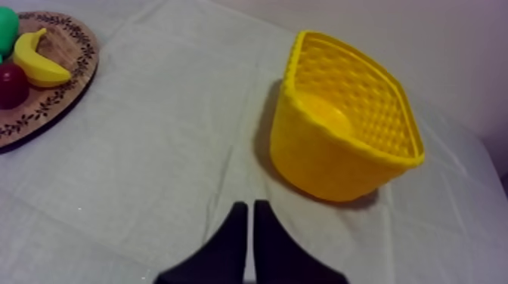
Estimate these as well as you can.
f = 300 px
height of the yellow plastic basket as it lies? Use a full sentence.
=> As it sits, the yellow plastic basket is 106 millimetres tall.
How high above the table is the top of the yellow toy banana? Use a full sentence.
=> The top of the yellow toy banana is 35 millimetres above the table.
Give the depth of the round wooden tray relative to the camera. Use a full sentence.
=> The distance between the lens and the round wooden tray is 338 millimetres.
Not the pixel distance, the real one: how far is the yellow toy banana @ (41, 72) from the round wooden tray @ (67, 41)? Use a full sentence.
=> The direct distance between the yellow toy banana @ (41, 72) and the round wooden tray @ (67, 41) works out to 104 millimetres.
